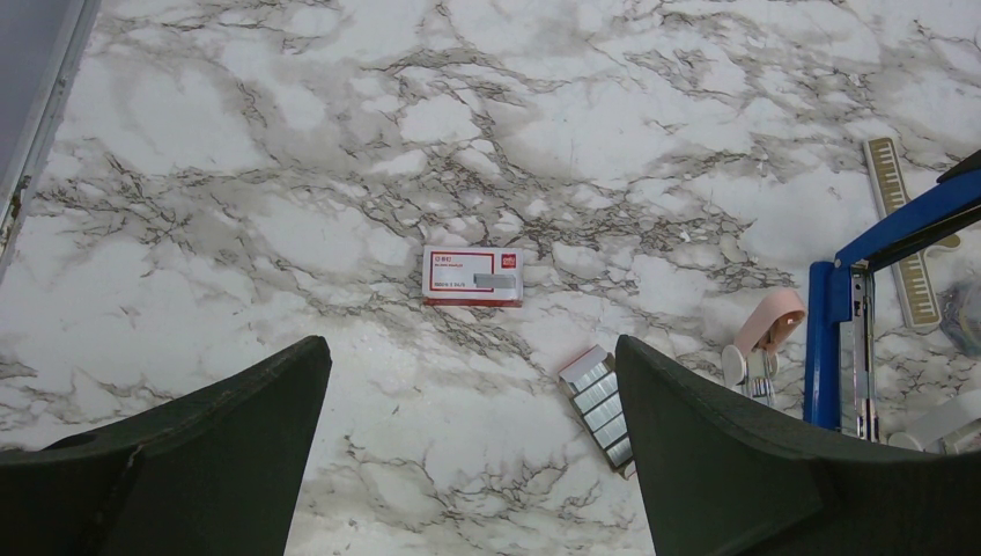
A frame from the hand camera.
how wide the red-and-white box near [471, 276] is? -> about 39 millimetres
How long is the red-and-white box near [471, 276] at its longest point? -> about 66 millimetres
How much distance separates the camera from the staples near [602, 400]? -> about 339 millimetres
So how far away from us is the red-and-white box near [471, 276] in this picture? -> about 337 millimetres
